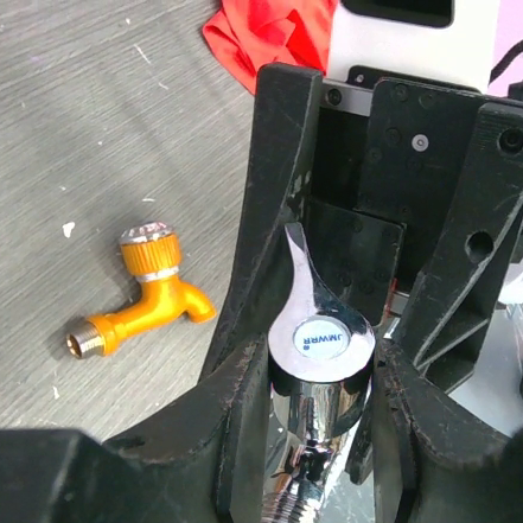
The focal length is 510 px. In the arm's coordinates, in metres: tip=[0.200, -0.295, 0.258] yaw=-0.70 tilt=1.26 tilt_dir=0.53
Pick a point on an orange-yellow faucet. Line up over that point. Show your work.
Orange-yellow faucet: at (151, 248)
Going straight down, the gripper lands at: (26, 381)
Error right in the picture ~ 0.053 m
Error up in the picture ~ 0.089 m
Picture right, in the arm's axes = (cos(yaw), sin(yaw)) = (cos(-0.70), sin(-0.70)) = (0.765, -0.644)
Picture up, in the arm's axes = (-sin(yaw), cos(yaw)) = (0.644, 0.765)
Move = error right * picture right + error up * picture up = 0.053 * (0.765, -0.644) + 0.089 * (0.644, 0.765) = (0.098, 0.034) m
Target = tip + move = (0.200, -0.295) + (0.098, 0.034) = (0.298, -0.261) m
Length of the move = sqrt(0.098**2 + 0.034**2) = 0.104 m
Already lined up (within 0.02 m)? 0.104 >= 0.02, so no
